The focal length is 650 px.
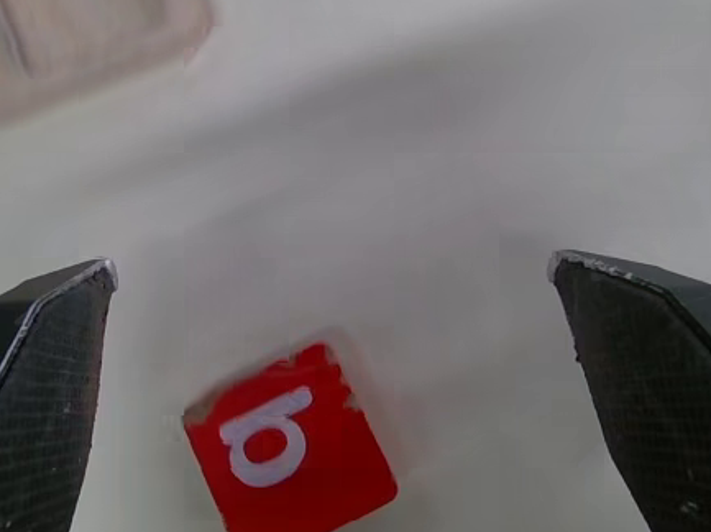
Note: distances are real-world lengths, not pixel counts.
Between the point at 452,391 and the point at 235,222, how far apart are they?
0.053 metres

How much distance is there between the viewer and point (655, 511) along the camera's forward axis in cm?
8.2

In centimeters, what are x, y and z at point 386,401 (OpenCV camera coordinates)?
(0.5, 2.5, 12.2)

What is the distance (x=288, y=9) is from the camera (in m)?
0.144

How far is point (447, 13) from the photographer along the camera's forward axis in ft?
0.485

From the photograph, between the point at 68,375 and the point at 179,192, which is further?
the point at 179,192

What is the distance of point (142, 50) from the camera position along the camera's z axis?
136 mm

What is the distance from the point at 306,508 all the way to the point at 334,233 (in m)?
0.052

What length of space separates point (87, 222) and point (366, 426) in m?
0.068

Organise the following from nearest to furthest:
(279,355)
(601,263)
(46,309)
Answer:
(46,309) → (601,263) → (279,355)

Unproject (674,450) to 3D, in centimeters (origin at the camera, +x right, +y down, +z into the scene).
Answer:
(3.6, 2.1, 7.8)

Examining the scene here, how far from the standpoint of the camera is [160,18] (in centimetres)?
13.8

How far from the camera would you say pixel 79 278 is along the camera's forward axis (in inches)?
3.33

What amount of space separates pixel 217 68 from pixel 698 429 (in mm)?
112

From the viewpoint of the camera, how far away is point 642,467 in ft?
0.276

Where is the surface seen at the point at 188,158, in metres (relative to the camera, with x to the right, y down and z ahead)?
(-0.035, -0.023, 0.134)

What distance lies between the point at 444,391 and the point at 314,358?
2.4cm

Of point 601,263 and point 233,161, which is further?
point 233,161

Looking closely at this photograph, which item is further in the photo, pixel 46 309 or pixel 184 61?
pixel 184 61

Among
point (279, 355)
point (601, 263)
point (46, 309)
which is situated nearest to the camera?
point (46, 309)

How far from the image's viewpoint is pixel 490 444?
0.117 meters

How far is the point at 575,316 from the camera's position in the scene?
0.331ft

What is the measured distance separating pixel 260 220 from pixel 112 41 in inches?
2.07
